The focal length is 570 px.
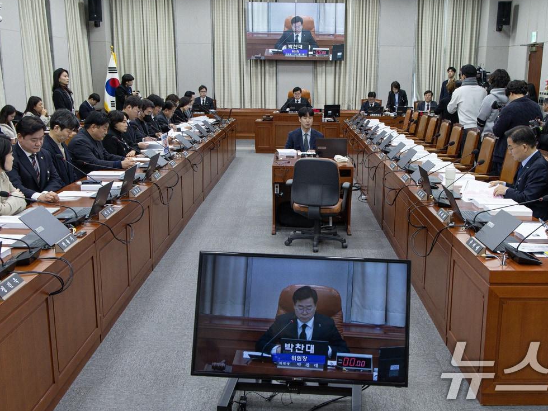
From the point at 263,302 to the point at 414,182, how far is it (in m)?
2.45

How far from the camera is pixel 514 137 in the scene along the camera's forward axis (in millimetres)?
3454

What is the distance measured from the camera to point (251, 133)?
38.6 ft

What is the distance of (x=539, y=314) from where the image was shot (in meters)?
2.30

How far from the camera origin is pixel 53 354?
2.35 meters

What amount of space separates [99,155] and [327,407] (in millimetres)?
3100

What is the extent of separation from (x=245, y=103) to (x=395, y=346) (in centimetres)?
1057

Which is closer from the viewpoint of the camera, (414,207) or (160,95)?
(414,207)

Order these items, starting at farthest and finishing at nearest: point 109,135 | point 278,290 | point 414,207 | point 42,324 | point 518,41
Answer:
1. point 518,41
2. point 109,135
3. point 414,207
4. point 42,324
5. point 278,290

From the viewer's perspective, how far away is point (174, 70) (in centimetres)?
1190

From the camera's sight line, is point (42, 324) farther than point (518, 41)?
No

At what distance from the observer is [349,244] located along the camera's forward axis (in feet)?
15.8

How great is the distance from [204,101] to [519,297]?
902cm

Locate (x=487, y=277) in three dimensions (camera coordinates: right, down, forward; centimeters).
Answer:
(85, 29, 228)

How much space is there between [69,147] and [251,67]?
775 centimetres

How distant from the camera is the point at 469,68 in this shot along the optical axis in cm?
596

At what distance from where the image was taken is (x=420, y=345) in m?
3.03

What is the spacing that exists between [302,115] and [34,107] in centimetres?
312

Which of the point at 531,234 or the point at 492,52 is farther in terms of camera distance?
the point at 492,52

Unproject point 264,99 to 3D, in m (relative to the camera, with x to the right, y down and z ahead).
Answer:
(-0.21, -2.24, 12.03)

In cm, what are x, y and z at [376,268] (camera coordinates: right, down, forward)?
(34, 21, 187)

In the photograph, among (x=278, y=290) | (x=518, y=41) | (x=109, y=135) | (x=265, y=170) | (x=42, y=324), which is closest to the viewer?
(x=278, y=290)

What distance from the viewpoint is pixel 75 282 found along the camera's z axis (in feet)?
8.45
